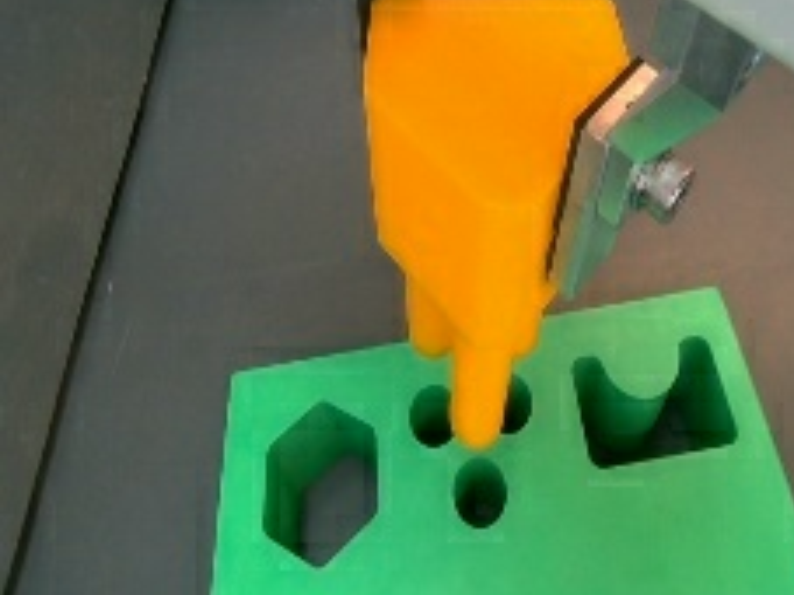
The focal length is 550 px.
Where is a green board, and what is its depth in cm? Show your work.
Location: (638, 516)
Opposite edges: (222, 500), (792, 500)
Apparent size = 792 - 222 = 570 px
True size ≈ 22.9 cm
Distance from the camera = focal length · true size / apparent size = 550 · 22.9 / 570 = 22.1 cm
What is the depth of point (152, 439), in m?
0.299
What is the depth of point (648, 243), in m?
0.325
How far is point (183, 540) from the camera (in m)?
0.274
